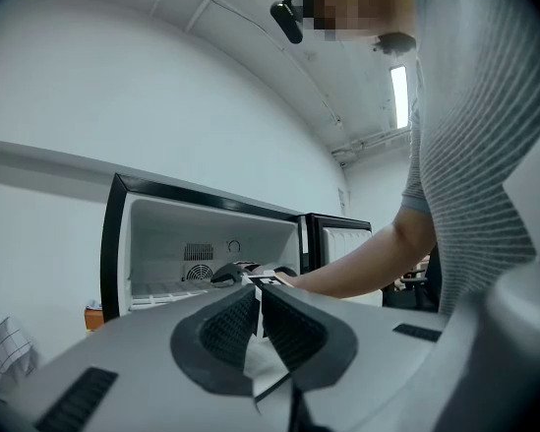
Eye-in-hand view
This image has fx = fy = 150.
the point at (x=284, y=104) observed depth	178 centimetres.
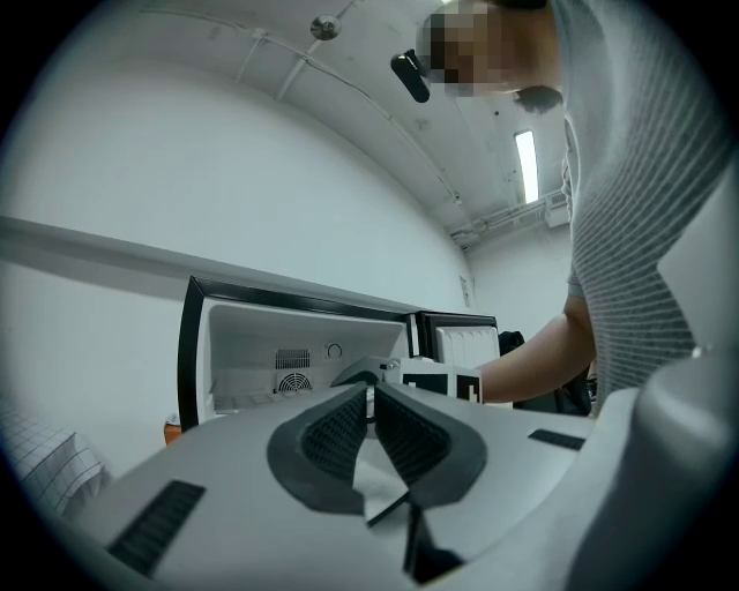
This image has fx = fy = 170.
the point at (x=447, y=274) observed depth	231 centimetres.
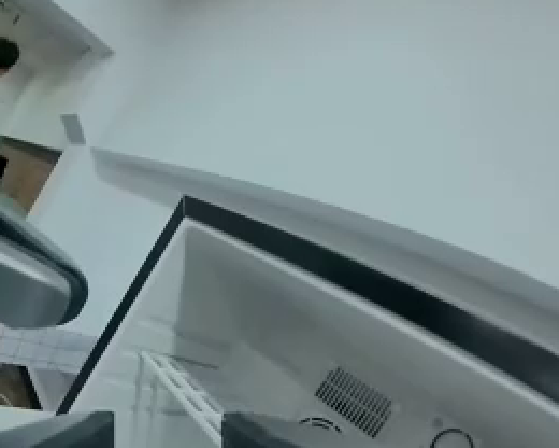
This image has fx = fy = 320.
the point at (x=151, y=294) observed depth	32 centimetres.
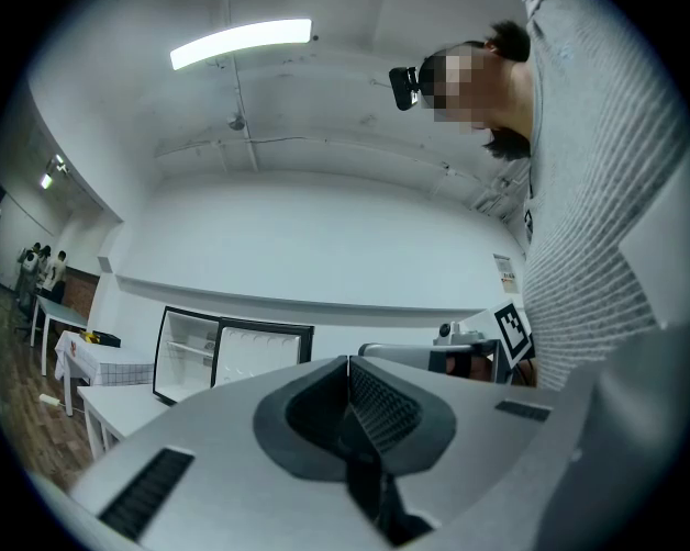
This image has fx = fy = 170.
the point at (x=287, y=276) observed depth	132 centimetres.
